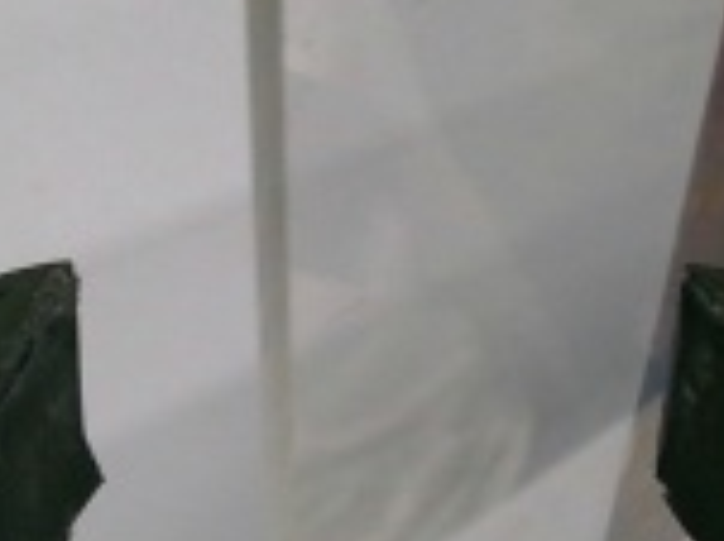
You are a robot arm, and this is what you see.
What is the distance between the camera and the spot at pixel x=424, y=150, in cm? about 10.6 cm
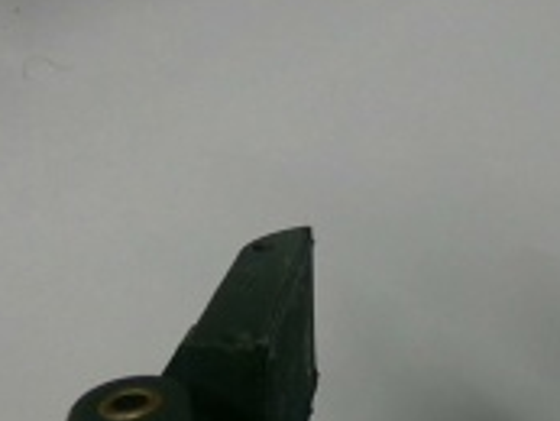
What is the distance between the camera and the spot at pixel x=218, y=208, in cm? about 17.0 cm
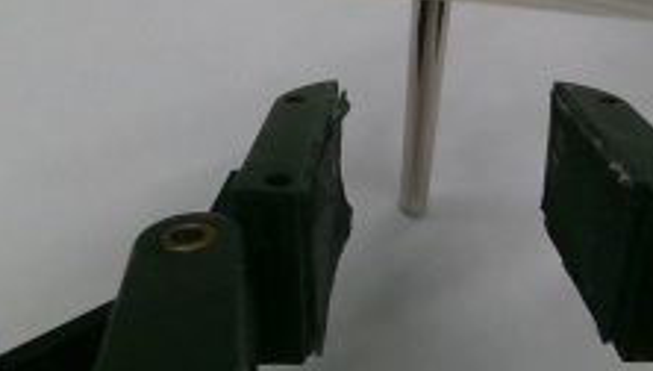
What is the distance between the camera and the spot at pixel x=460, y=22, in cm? about 16.0 cm
